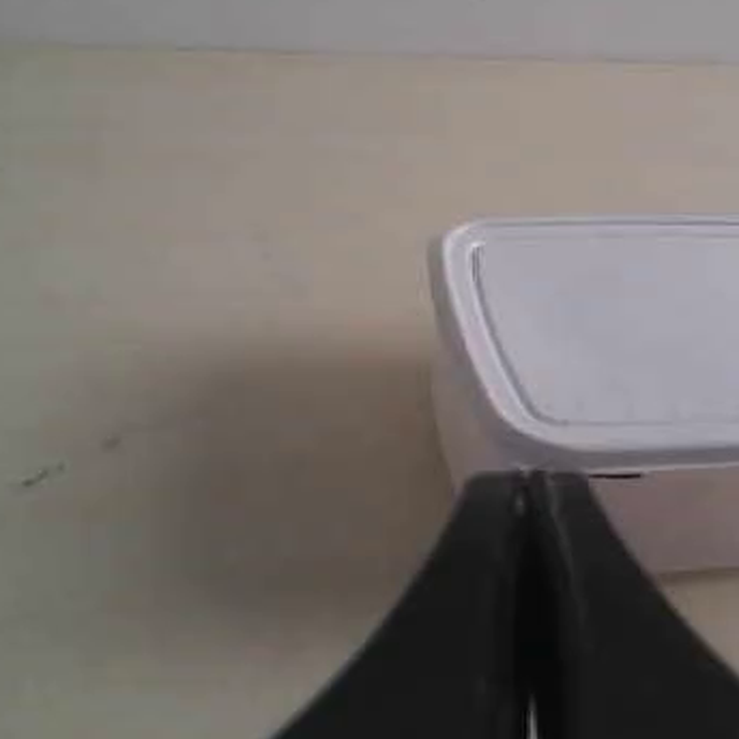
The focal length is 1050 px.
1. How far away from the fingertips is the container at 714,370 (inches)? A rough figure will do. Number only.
9
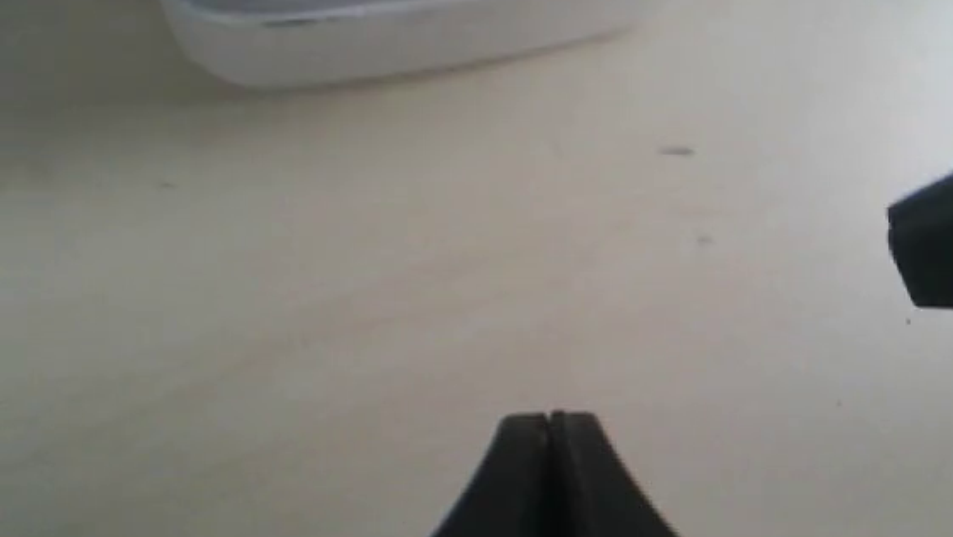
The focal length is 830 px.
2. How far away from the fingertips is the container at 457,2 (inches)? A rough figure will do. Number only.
6
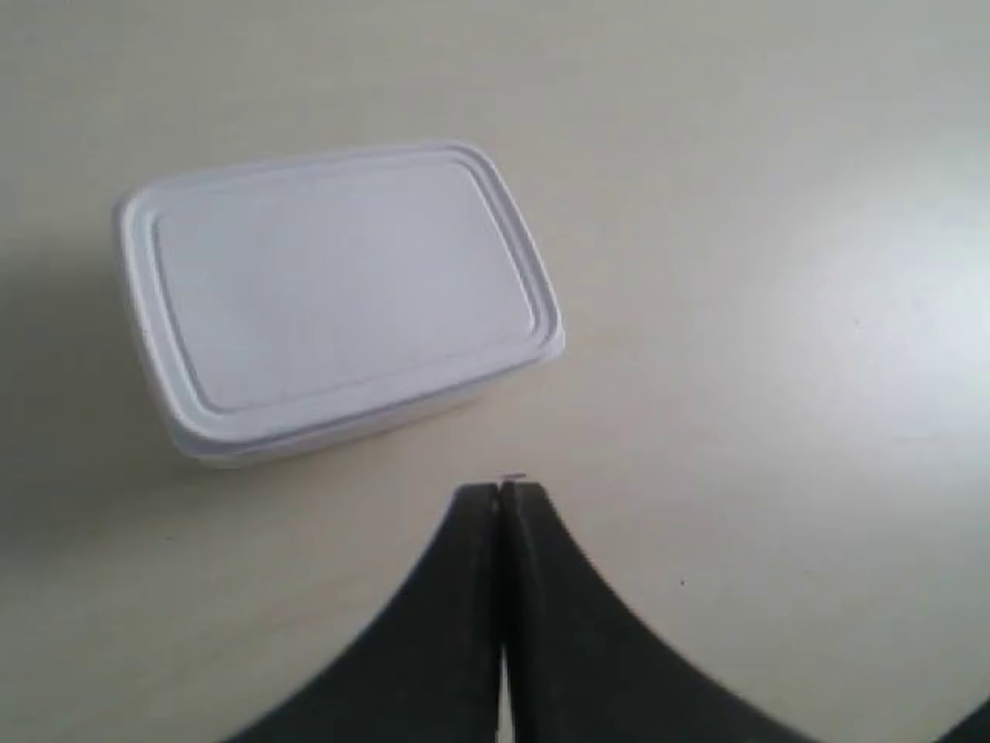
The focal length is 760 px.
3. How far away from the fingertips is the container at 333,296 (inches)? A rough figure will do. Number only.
9
